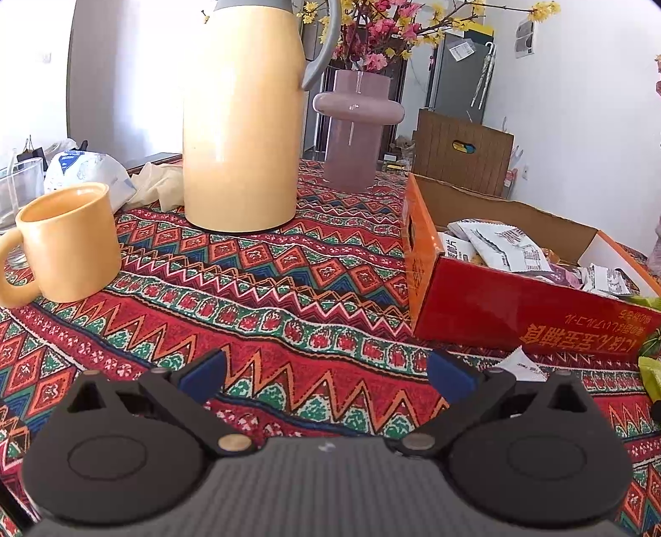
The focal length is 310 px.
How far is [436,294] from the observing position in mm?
194

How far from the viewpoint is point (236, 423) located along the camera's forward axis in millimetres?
142

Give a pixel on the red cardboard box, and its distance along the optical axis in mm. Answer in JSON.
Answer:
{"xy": [520, 313], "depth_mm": 189}

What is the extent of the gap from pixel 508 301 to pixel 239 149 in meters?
0.268

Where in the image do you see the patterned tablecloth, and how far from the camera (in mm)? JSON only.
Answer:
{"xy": [256, 288], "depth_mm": 250}

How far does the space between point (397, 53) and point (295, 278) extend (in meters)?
0.411

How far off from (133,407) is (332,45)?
320 mm

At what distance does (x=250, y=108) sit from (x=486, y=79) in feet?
10.066

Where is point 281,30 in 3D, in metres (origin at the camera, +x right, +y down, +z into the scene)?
(-0.047, -0.235, 0.241)

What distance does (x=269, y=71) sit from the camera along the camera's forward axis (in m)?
0.252

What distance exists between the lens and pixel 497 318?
19.5 cm

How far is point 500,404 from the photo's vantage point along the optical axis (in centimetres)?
7.4

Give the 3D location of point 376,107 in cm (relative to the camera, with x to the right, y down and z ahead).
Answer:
(7.1, -24.6, 43.1)

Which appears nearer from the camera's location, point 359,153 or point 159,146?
point 359,153

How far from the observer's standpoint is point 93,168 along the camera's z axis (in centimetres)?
26.9

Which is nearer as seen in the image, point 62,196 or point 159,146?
point 62,196

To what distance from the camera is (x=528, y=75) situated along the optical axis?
5.010 ft

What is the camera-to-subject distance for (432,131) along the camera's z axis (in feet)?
3.556

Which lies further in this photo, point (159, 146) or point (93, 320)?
point (159, 146)
